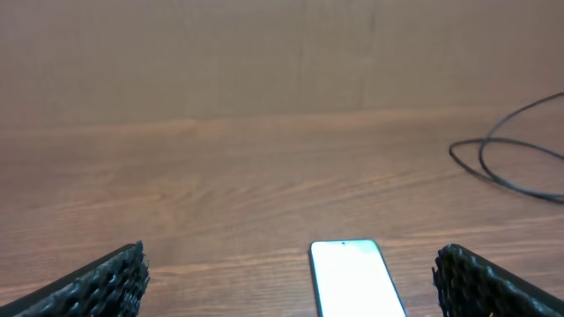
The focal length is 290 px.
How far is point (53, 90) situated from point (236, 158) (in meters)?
0.39

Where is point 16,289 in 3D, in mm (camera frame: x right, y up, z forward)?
(-253, -124, 271)

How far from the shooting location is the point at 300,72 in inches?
23.61

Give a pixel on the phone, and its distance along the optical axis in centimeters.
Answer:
(358, 277), 28.0 centimeters

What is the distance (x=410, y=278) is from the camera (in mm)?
287

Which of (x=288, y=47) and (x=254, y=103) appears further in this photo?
(x=254, y=103)

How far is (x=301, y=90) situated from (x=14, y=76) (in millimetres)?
538

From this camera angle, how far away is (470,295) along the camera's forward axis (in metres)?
0.08

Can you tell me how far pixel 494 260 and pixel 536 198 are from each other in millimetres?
163

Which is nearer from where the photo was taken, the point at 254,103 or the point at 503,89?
the point at 254,103

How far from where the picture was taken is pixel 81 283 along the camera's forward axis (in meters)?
0.07

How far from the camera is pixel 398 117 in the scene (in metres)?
0.63

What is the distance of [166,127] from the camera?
57.0 cm

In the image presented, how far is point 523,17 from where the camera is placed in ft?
2.03

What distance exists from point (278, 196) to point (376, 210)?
0.13 meters

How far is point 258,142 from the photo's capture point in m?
0.52

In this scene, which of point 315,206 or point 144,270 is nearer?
point 144,270

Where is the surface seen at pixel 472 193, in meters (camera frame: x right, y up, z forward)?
(0.272, -0.049, 0.406)
